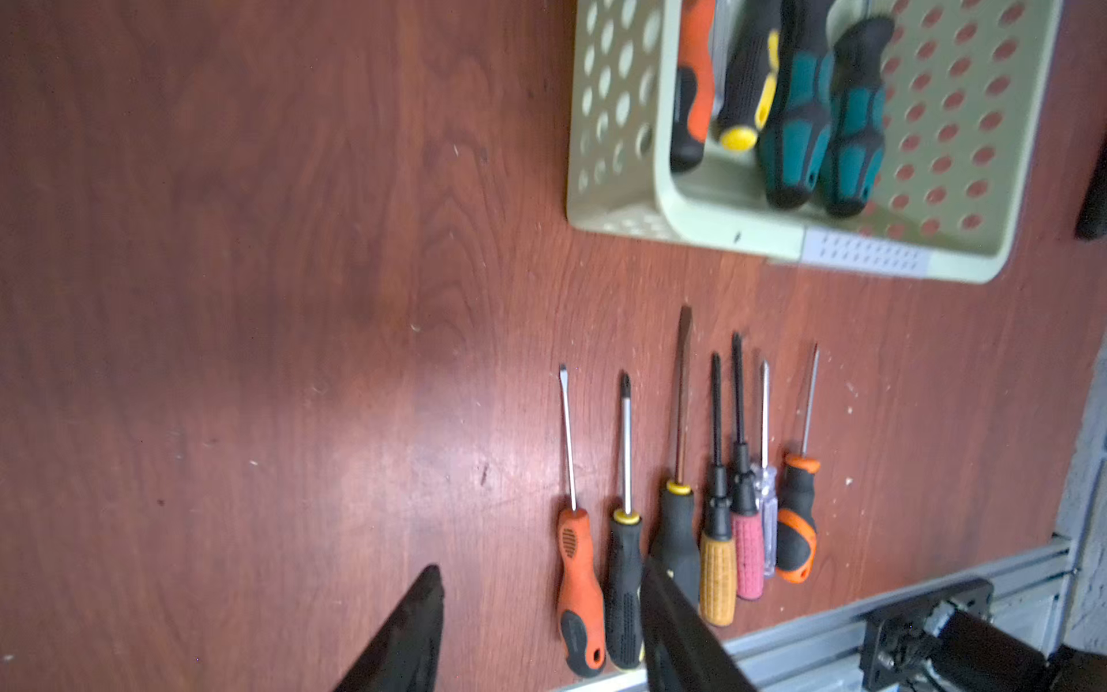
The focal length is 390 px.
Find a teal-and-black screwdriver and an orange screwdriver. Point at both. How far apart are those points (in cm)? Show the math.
Teal-and-black screwdriver: at (793, 140), depth ~ 20.4 cm
Orange screwdriver: at (578, 597), depth ~ 20.5 cm
Gap across the image ~ 25.2 cm
Depth gap = 20.5 - 20.4 = 0.1 cm
Total distance = sqrt(gap across the image**2 + depth gap**2) = sqrt(25.2**2 + 0.1**2) = 25.2 cm
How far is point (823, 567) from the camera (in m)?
0.31
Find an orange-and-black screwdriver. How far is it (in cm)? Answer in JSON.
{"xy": [797, 534], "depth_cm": 26.0}
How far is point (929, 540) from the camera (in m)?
0.36
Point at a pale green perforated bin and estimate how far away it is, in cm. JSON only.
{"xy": [966, 56], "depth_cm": 20.0}
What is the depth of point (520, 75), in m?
0.18
